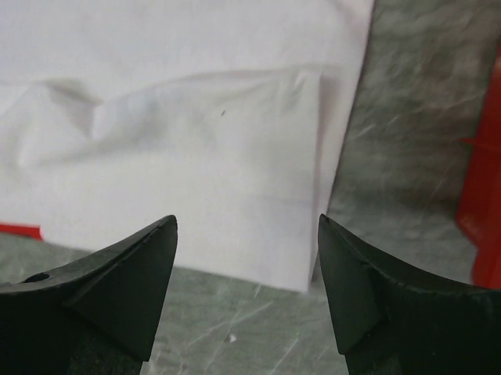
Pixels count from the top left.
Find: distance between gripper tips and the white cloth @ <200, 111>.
around 0.101 m
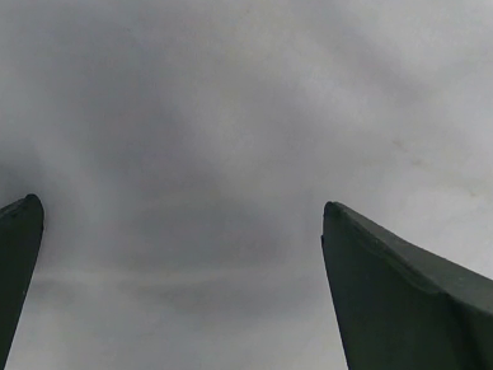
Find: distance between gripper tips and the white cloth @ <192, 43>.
around 0.050 m
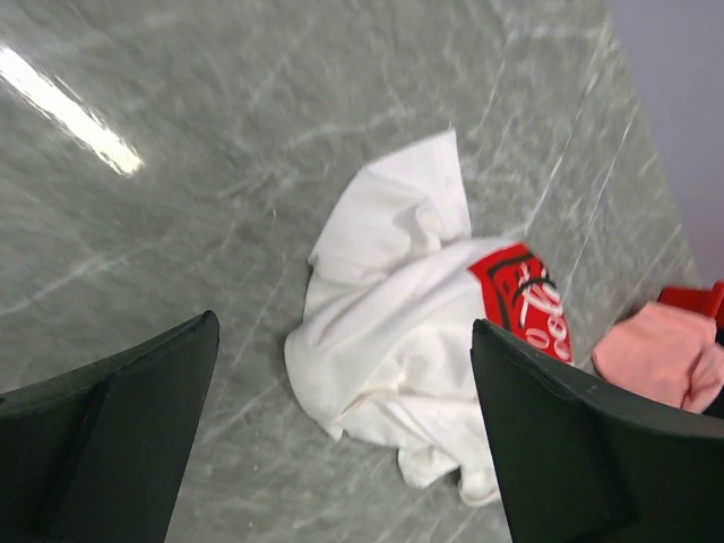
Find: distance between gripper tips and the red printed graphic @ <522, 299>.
around 0.283 m
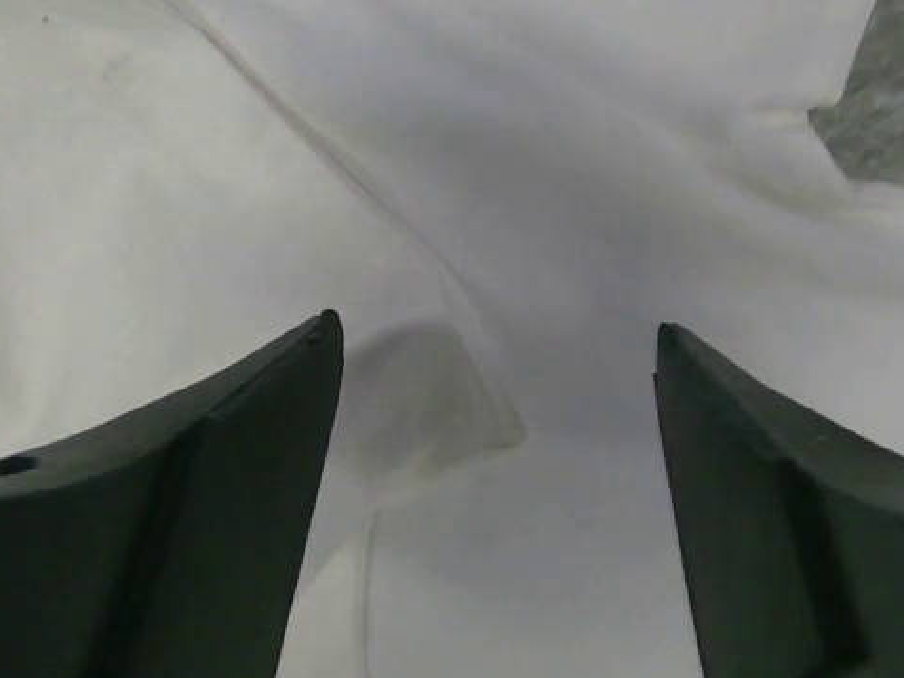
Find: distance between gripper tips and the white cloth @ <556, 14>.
around 0.079 m
